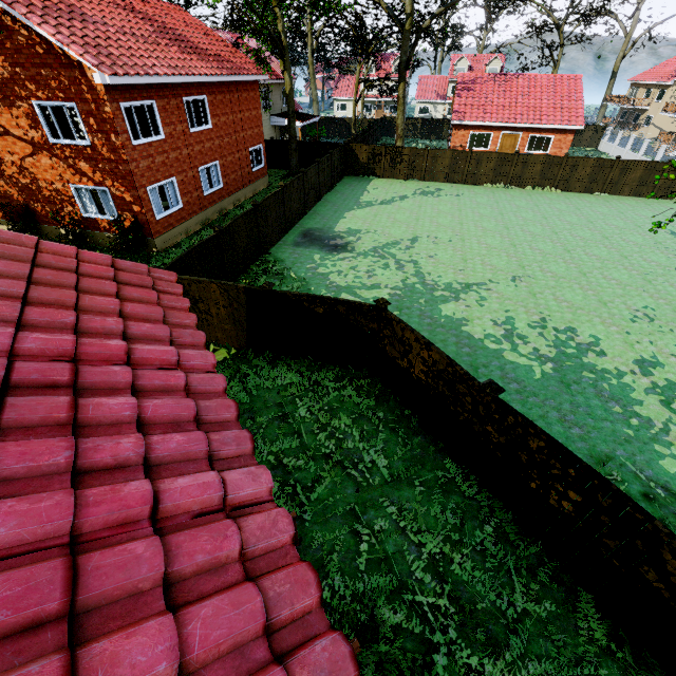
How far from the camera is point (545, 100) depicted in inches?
1148

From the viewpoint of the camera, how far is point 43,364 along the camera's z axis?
319cm

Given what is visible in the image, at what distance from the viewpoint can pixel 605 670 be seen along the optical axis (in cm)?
499

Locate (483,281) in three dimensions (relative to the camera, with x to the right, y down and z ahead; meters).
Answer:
(6.18, -2.41, 14.39)

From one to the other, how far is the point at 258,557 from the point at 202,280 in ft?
26.2

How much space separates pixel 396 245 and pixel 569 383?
10.3m

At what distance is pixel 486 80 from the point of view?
3103cm

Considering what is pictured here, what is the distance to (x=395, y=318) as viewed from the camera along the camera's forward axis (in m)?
7.96

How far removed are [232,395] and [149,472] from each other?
20.5 ft

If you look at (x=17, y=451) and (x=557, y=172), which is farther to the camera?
(x=557, y=172)

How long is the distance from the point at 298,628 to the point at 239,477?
123 cm

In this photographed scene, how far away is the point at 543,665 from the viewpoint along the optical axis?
498cm

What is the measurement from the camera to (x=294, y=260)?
51.6 feet

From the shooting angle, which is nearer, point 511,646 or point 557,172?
point 511,646

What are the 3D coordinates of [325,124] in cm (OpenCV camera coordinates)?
(-160, -2822, 4459)

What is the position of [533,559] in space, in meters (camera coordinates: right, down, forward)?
(3.55, 4.01, 6.13)

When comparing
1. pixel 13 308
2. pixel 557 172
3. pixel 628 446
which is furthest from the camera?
pixel 557 172

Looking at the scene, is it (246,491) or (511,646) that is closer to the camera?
(246,491)

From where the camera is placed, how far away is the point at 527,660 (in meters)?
5.06

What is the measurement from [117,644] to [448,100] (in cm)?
7104

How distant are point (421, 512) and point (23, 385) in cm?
644

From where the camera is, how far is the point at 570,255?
54.5ft

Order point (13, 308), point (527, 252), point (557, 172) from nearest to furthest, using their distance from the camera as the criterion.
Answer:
1. point (13, 308)
2. point (527, 252)
3. point (557, 172)
